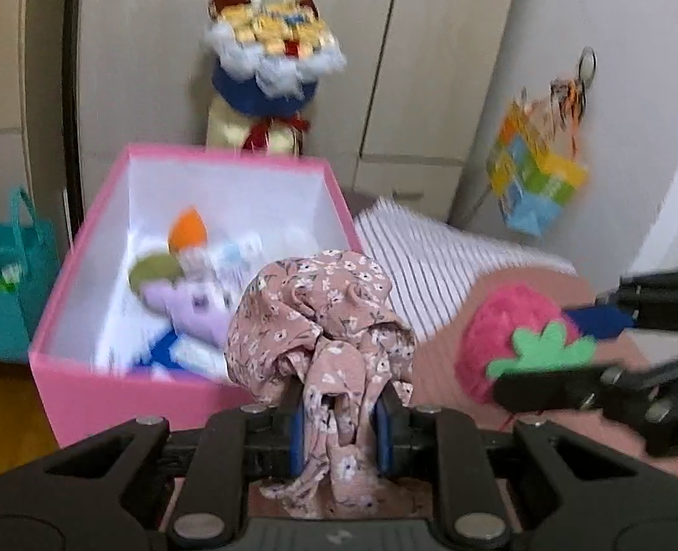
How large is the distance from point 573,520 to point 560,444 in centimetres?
3.0

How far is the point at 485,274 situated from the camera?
0.57 m

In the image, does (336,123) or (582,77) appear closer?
(582,77)

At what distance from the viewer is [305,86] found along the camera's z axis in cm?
82.5

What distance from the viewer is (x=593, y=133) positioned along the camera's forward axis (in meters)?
0.88

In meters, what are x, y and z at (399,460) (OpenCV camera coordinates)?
(0.013, 0.040, 0.099)

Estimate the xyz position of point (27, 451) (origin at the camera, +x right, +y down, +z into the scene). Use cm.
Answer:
(-70.2, 39.8, 86.1)

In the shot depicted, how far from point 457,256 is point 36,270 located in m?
0.84

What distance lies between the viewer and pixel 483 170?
4.335ft

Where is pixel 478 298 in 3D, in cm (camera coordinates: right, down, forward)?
(15.7, 2.6, 52.4)

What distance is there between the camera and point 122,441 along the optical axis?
8.6 centimetres

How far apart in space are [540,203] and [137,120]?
89.1cm

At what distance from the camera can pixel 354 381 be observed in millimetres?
128

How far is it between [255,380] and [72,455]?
0.07 m

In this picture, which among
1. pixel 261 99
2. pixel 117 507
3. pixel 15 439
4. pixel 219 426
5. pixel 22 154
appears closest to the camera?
pixel 117 507

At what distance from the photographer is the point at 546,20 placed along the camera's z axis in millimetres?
996

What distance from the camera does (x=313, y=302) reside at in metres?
0.15

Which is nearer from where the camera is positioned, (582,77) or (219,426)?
(219,426)

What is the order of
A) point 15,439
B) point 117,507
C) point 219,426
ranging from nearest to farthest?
point 117,507 < point 219,426 < point 15,439

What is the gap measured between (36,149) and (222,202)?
916mm

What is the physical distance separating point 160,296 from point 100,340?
63mm

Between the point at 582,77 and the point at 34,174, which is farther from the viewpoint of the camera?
the point at 34,174

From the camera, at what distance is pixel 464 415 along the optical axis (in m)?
0.10
